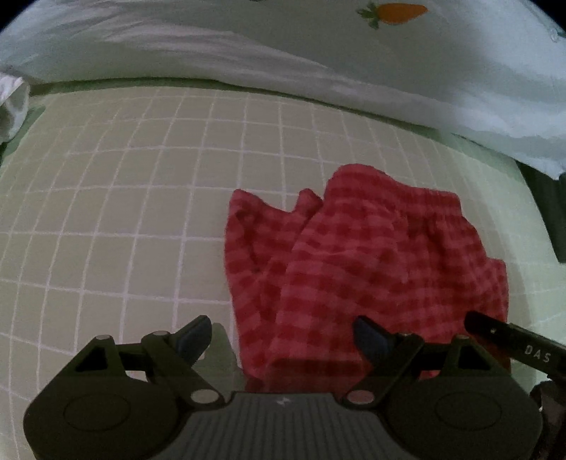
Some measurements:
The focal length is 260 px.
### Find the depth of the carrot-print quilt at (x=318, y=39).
That's 215 mm.

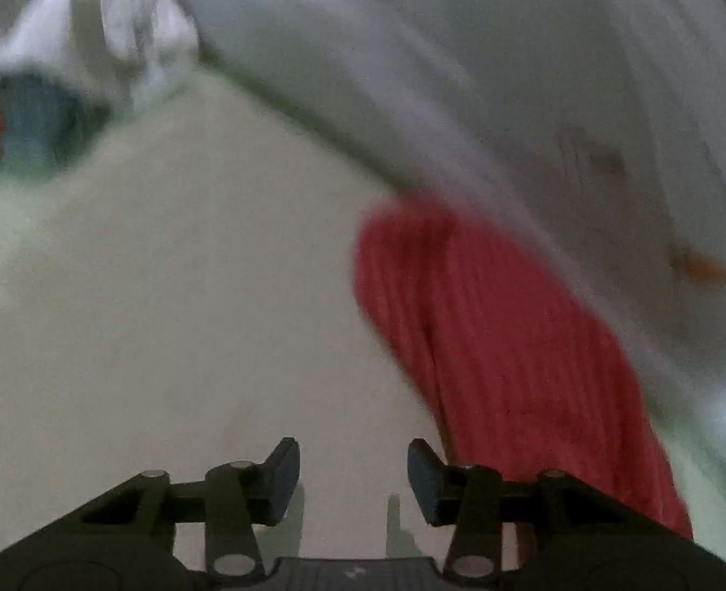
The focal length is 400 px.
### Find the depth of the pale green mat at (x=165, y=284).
That's 212 mm.

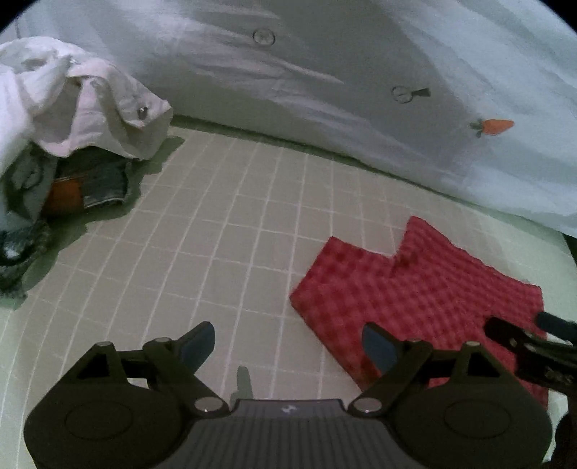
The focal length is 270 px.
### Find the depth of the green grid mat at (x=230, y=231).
That's 278 mm.

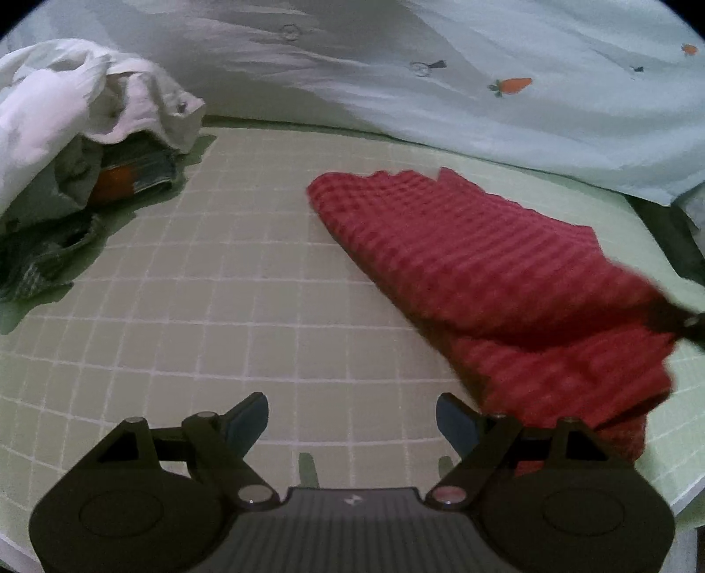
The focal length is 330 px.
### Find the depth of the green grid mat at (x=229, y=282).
That's 274 mm.

